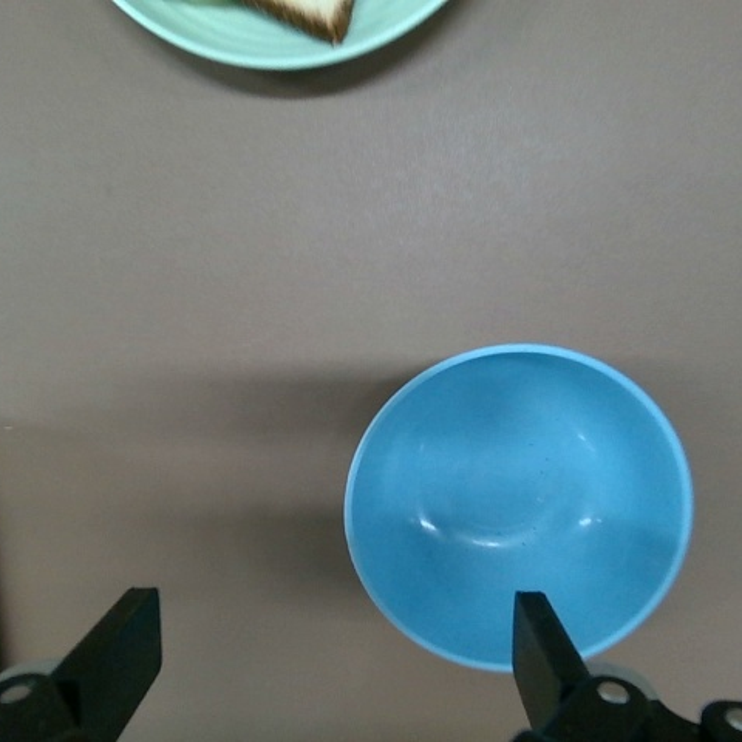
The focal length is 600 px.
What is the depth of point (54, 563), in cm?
30.5
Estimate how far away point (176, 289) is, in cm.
27.7
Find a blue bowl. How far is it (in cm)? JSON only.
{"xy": [521, 467], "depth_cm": 27.4}
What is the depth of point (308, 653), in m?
0.305
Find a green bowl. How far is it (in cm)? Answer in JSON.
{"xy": [226, 31], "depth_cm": 24.5}
